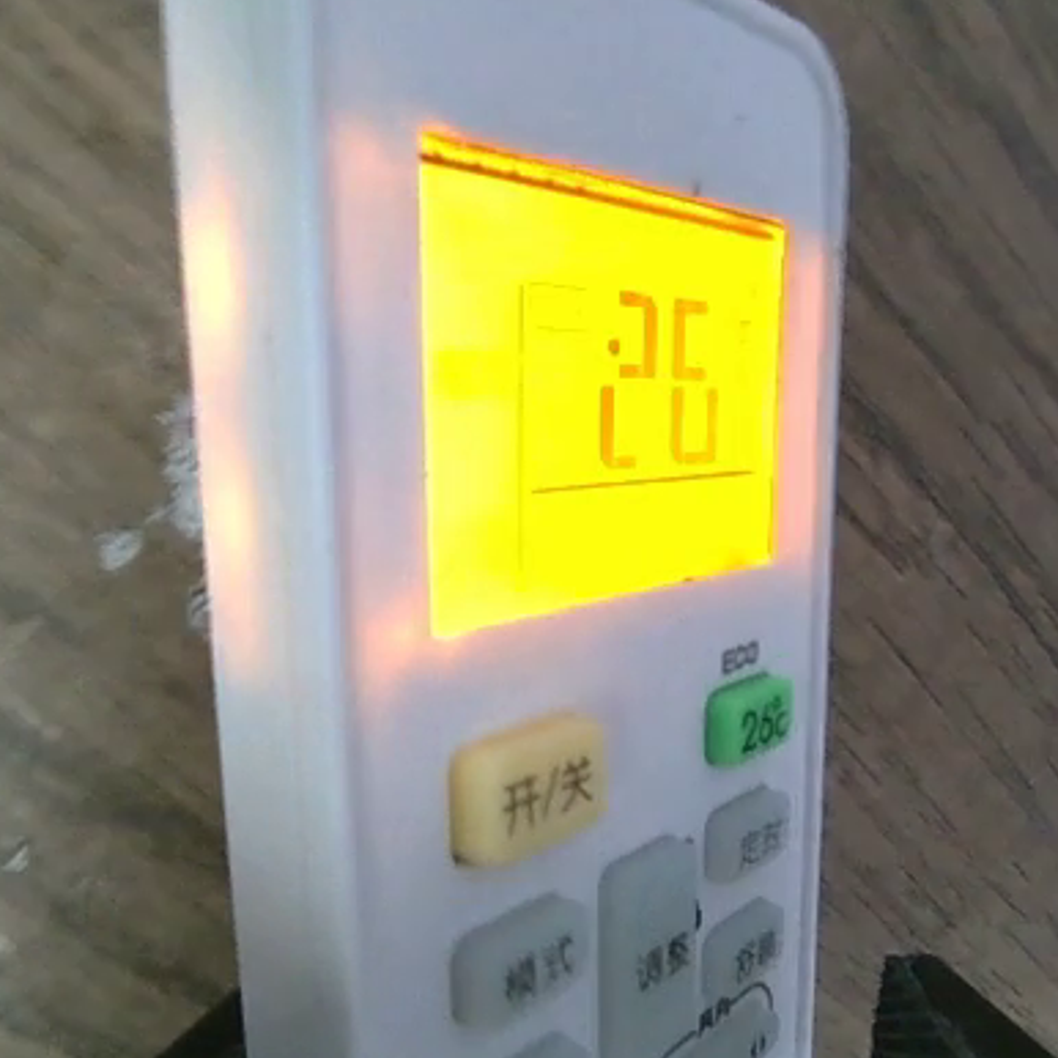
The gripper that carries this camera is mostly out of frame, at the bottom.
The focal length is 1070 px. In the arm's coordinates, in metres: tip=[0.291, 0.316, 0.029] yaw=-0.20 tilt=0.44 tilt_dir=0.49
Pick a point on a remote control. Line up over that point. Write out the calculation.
Remote control: pixel (513, 226)
Where the gripper would land: (631, 1021)
Gap right in the image ~ -0.016 m
Gap up in the image ~ 0.062 m
Image right, in the arm's axes = (cos(yaw), sin(yaw)) = (cos(-0.20), sin(-0.20)) = (0.980, -0.199)
Image up, in the arm's axes = (-sin(yaw), cos(yaw)) = (0.199, 0.980)
Move = gap right * image right + gap up * image up = -0.016 * (0.980, -0.199) + 0.062 * (0.199, 0.980) = (-0.003, 0.064) m
New position = tip + move = (0.291, 0.316) + (-0.003, 0.064) = (0.288, 0.380) m
Length of the move = sqrt((-0.003)**2 + 0.064**2) = 0.064 m
Lined up before the move (within 0.02 m)? 0.064 >= 0.02, so no
